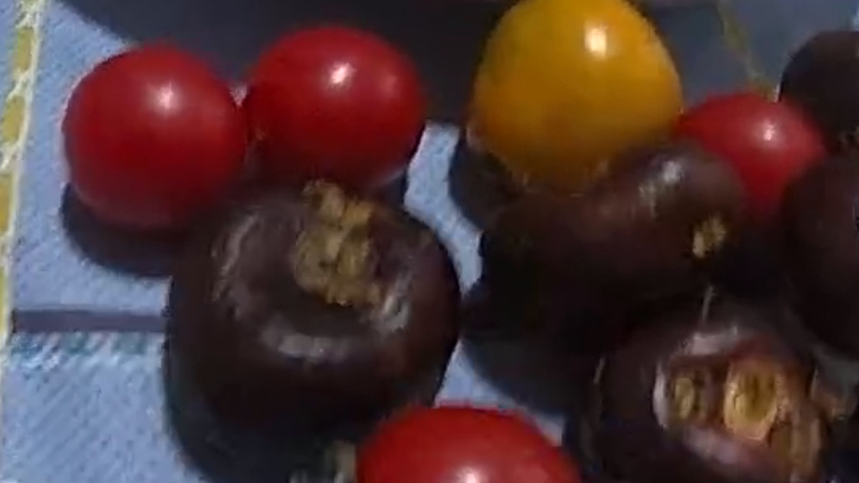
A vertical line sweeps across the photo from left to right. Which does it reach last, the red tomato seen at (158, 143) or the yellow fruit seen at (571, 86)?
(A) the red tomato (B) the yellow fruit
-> B
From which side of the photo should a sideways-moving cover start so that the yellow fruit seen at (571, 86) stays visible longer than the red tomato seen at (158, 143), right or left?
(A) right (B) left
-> B
